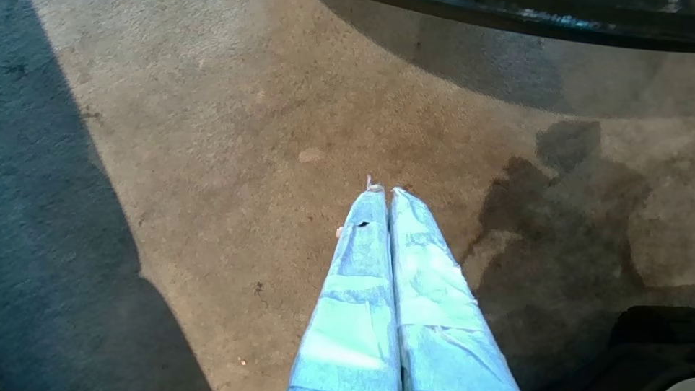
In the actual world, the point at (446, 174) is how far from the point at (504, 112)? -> approx. 0.10 meters
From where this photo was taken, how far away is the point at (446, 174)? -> approx. 0.57 meters
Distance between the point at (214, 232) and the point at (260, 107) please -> approx. 0.17 meters
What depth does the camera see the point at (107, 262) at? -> approx. 0.58 meters
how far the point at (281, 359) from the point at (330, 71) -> approx. 0.36 meters
